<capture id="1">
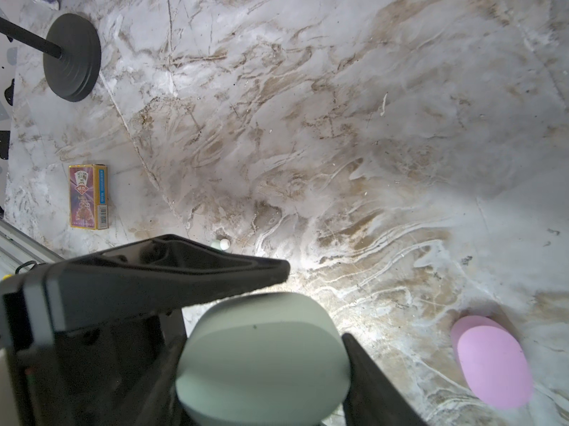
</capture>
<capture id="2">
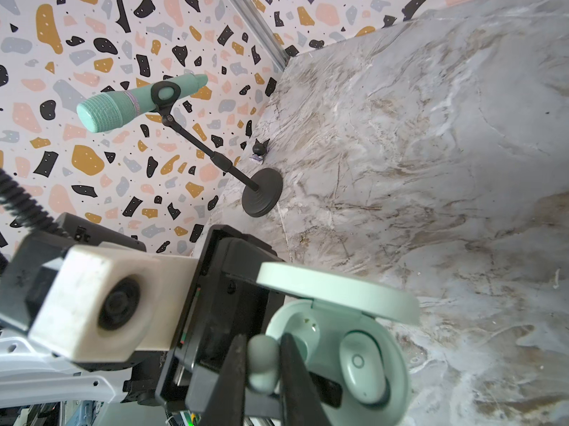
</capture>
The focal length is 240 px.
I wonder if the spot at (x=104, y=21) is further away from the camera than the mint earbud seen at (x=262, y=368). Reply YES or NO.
YES
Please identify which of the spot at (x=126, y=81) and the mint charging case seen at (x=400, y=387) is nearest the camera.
the mint charging case seen at (x=400, y=387)
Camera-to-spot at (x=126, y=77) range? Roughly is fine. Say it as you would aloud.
fifty-two centimetres
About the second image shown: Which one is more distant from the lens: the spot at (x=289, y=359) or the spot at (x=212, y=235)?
the spot at (x=212, y=235)
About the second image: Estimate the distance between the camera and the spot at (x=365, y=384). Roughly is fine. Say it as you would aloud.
nine centimetres
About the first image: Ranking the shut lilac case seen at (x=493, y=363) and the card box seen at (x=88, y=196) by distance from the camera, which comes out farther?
the card box
